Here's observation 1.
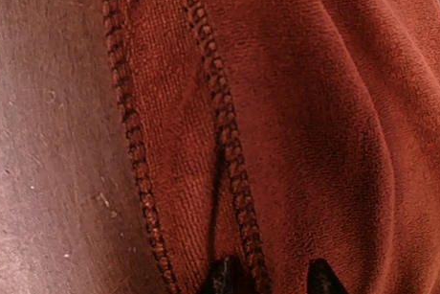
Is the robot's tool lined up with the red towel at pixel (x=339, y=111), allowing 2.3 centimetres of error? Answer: no
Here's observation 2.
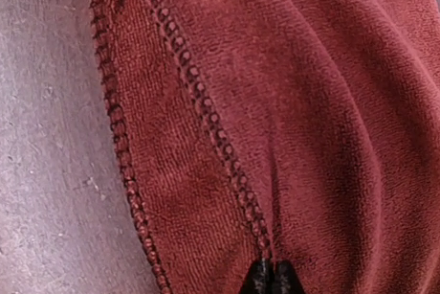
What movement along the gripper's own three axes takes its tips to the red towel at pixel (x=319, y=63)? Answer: 1.6 centimetres to the right / 5.5 centimetres up / 3.9 centimetres forward
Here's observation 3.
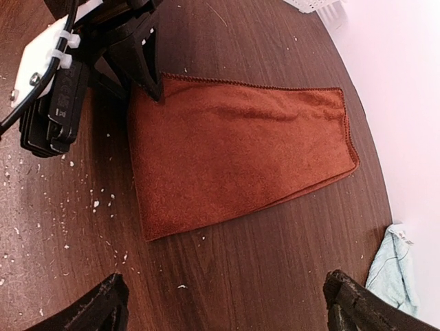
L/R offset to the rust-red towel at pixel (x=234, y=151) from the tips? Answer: 0.9 centimetres to the right
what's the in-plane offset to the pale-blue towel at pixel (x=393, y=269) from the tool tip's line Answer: 32.2 centimetres to the right / 22.9 centimetres down
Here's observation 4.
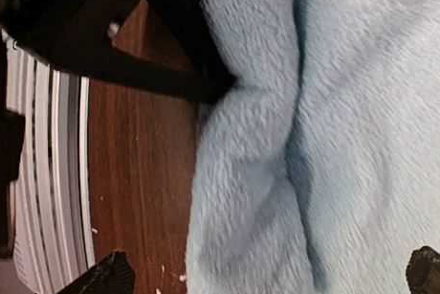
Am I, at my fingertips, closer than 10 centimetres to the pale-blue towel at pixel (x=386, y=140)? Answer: yes
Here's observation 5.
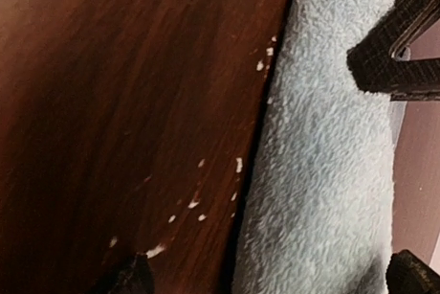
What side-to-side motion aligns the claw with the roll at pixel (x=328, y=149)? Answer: 1.9 centimetres to the right
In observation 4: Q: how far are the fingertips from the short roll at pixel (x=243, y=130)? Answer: 5.3 centimetres
